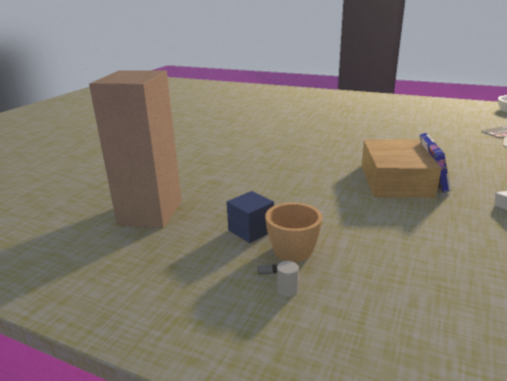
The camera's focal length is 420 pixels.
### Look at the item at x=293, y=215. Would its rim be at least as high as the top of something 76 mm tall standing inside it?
No.

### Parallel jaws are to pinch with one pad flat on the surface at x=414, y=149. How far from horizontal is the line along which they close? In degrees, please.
Around 90°.

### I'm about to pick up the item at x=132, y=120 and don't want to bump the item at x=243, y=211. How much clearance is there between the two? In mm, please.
Around 97 mm.

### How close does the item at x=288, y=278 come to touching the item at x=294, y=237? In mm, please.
Around 34 mm.

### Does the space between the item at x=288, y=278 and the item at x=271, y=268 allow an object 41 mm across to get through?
No.

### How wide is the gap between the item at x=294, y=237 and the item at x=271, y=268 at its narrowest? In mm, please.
Around 13 mm.

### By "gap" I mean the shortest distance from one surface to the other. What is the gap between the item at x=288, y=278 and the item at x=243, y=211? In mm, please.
Around 97 mm.

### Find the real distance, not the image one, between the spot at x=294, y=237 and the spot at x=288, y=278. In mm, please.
Around 60 mm.

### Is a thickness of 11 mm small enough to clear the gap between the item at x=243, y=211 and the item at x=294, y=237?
Yes.

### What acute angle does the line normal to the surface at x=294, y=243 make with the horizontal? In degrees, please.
Around 10°.

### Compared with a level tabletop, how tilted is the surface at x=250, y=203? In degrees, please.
Around 0°.

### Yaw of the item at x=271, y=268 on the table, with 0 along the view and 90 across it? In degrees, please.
Around 87°.

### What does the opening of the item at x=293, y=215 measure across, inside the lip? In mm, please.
Around 63 mm.

